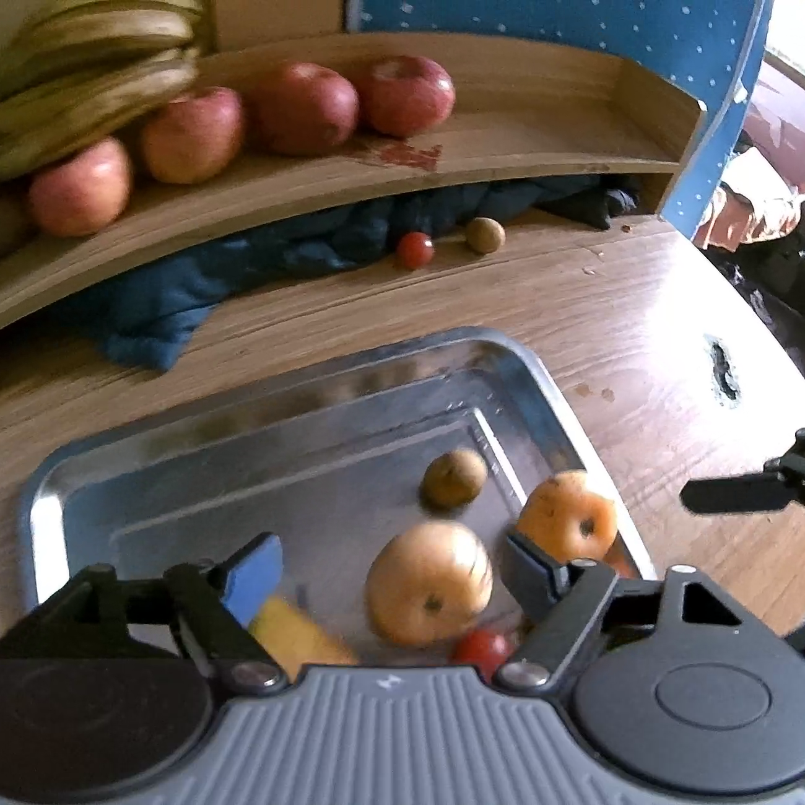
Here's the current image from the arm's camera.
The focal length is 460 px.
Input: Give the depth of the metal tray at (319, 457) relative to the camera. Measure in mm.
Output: 232
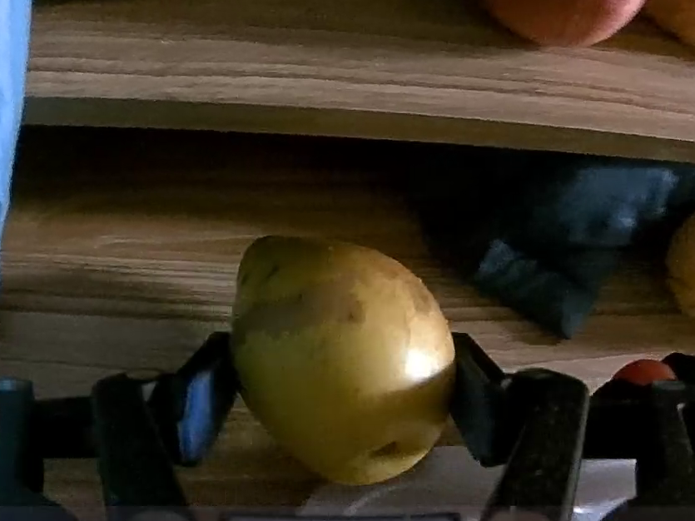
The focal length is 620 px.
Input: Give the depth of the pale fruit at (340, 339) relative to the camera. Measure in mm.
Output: 116
